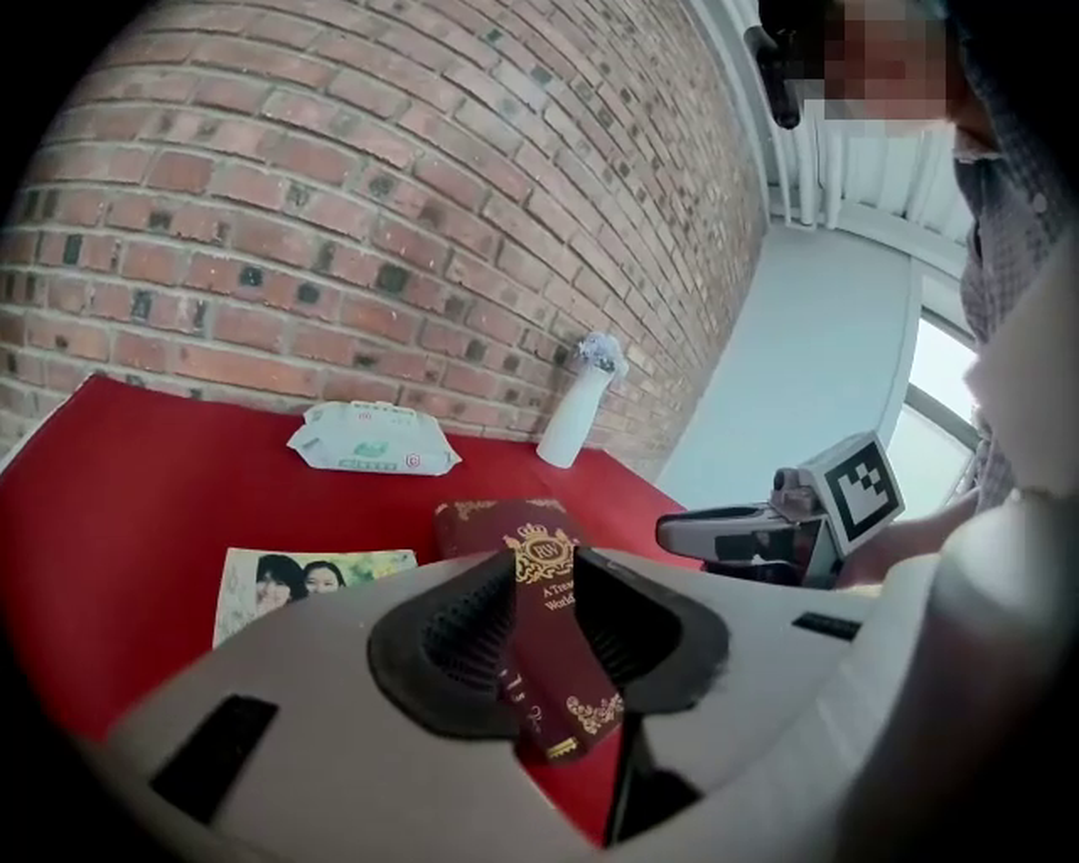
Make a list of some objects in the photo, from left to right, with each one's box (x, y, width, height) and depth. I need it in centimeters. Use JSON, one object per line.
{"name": "white wet wipes pack", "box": [288, 401, 172, 74], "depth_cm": 24.9}
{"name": "white flower vase", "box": [536, 366, 78, 103], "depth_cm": 55.3}
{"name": "purple flower", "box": [577, 332, 52, 46], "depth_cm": 50.9}

